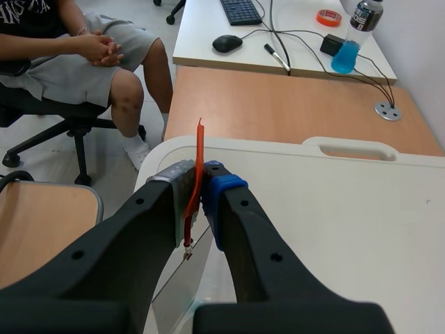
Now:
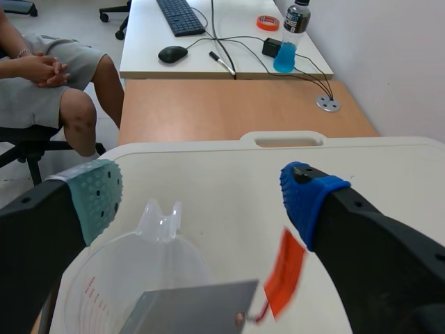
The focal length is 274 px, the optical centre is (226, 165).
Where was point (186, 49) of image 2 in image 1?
[241, 39]
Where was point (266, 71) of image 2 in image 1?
[323, 69]
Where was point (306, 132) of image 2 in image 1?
[375, 143]
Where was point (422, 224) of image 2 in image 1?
out of view
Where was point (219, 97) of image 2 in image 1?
[271, 92]
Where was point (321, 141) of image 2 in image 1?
[393, 156]
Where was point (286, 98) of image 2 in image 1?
[342, 101]
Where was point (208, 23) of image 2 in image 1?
[266, 13]
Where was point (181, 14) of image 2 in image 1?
[238, 3]
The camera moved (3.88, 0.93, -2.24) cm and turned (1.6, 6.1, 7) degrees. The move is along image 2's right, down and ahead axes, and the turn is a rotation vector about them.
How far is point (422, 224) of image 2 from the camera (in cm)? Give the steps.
In image 1: out of view, so can't triangulate
Estimated depth ~ 32.8 cm
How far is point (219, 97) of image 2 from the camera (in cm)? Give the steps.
In image 1: (271, 92)
Lens distortion: small
Corrected for the turn = (271, 92) rotated by (-1.6, -6.1, -7) degrees = (233, 98)
Parallax in x = 233 - 219 = 14 px
Pixels from centre = 233 - 226 = 7 px
Depth = (focal length * move right - pixels from centre * move ahead) / parallax = (274 * 3.88 - 7 * (-2.24)) / 14 = (1063.12 - (-15.68)) / 14 = 1078.8 / 14 = 77.1 cm
